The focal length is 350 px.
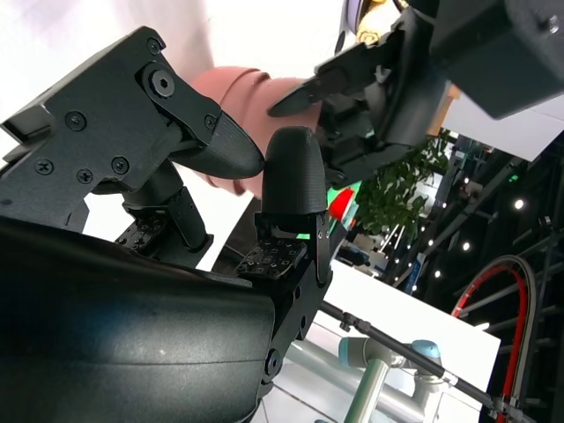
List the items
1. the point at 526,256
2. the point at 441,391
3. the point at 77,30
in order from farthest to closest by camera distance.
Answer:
the point at 526,256
the point at 441,391
the point at 77,30

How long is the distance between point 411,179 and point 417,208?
354 mm

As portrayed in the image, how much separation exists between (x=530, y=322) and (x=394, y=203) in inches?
68.13

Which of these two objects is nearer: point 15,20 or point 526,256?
point 15,20

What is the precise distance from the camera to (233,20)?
34.9cm

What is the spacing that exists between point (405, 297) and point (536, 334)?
6.598ft

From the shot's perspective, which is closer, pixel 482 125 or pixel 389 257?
pixel 482 125

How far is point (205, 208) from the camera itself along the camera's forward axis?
18.87 inches

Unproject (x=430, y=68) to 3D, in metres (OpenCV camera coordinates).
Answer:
(0.092, -0.091, 0.217)

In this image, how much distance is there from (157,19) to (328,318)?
78.10 inches

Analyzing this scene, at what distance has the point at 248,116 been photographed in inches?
10.62

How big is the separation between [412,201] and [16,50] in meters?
4.275

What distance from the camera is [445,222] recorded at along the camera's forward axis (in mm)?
4959

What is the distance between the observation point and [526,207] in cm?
430.8

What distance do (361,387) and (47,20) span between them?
1.332m

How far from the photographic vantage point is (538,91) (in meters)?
0.134

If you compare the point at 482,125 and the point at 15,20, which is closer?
the point at 15,20

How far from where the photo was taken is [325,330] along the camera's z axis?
2.020m

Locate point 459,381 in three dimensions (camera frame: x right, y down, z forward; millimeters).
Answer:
(384, 368, 754)

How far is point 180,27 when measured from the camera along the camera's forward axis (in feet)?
0.929

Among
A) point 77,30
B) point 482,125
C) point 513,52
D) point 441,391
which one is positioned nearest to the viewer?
point 513,52

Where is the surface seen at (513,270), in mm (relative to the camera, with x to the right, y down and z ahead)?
(2702, 670, 4062)

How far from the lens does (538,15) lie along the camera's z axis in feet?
0.406
